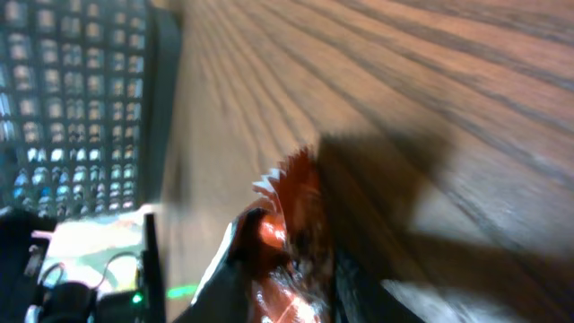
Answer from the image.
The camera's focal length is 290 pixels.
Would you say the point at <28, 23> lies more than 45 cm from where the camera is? No
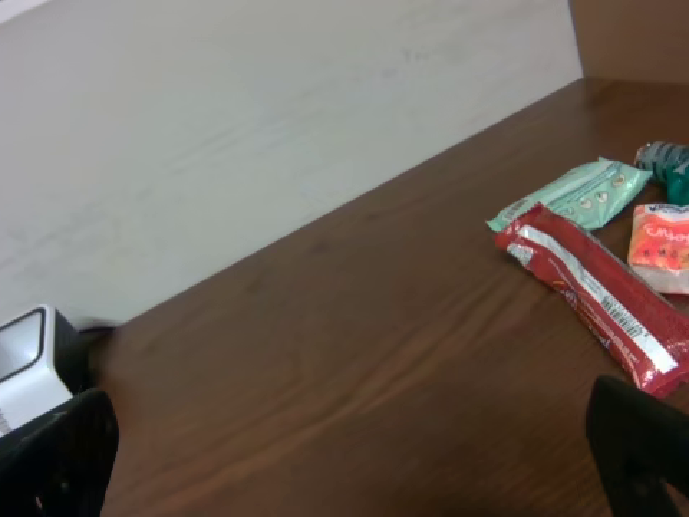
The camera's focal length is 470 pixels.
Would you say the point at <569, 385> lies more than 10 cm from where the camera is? Yes
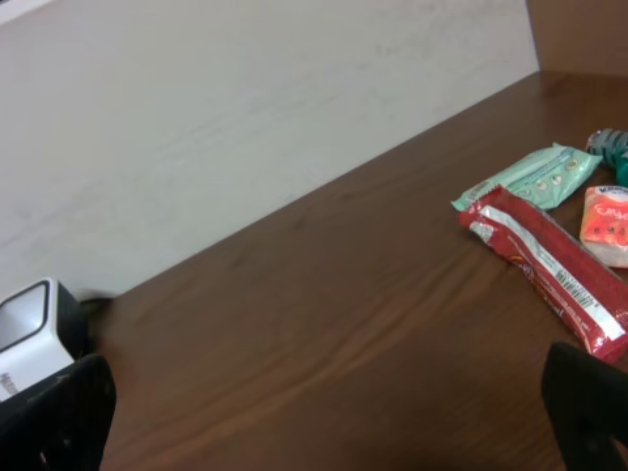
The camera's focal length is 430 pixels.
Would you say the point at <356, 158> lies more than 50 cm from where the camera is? Yes
